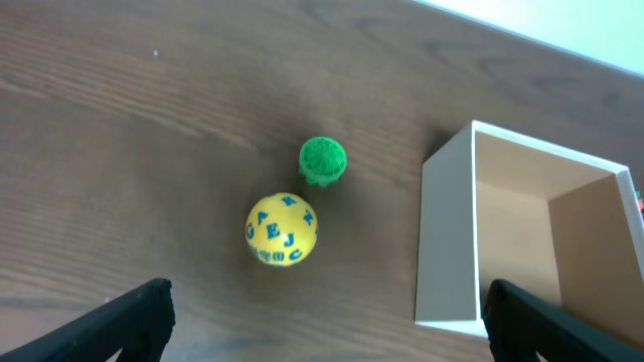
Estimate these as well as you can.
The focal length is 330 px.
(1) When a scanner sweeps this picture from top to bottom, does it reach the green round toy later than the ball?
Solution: No
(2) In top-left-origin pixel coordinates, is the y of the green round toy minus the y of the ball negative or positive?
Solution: Negative
